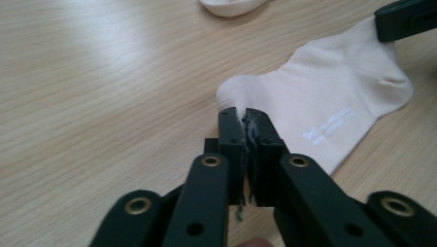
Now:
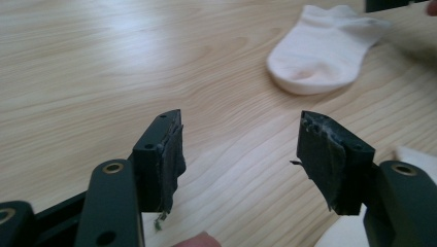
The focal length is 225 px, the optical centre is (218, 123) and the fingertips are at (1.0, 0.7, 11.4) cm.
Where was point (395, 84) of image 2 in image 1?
[311, 9]
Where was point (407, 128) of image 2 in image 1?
[316, 36]
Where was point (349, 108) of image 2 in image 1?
[264, 25]
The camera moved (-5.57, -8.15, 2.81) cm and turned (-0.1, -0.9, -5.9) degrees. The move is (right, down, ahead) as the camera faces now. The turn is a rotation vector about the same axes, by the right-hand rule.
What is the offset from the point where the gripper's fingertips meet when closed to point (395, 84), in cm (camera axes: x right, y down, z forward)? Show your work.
Match in image 1: (311, 9)
Lens distortion: small
With the camera's turn undone = (311, 9) rotated by (0.1, 0.9, 5.9) degrees = (327, 18)
Disparity in x = 327 − 395 = -68 px
Pixels from centre = 327 − 218 = 109 px
Depth = (focal length × move right − pixels from centre × move ahead) ÷ disparity = (225 × (-5.57) − 109 × 2.81) ÷ (-68) = (-1253.25 − 306.29) ÷ (-68) = -1559.54 ÷ (-68) = 22.9 cm
Right of the camera ≈ 18.2 cm
Down from the camera ≈ -4.0 cm
Offset = (right, down, depth) − fingertips = (18.2, -4.0, 22.9) − (1.0, 0.7, 11.4) = (17.2, -4.7, 11.5) cm
Would the fingertips close on that exact spot? no
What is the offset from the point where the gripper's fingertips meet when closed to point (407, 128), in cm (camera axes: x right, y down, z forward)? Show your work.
Match in image 1: (316, 36)
Lens distortion: small
With the camera's turn undone = (316, 36) rotated by (0.1, 0.9, 5.9) degrees = (329, 46)
Disparity in y = 46 − 128 = -82 px
Pixels from centre = 46 − 123 = -77 px
Depth = (focal length × move down − pixels from centre × move ahead) ÷ disparity = (225 × (-8.15) − (-77) × 2.81) ÷ (-82) = (-1833.75 − (-216.37)) ÷ (-82) = -1617.38 ÷ (-82) = 19.7 cm
Right of the camera ≈ 16.8 cm
Down from the camera ≈ 0.4 cm
Offset = (right, down, depth) − fingertips = (16.8, 0.4, 19.7) − (1.0, 0.7, 11.4) = (15.8, -0.3, 8.3) cm
Would the fingertips close on that exact spot? no
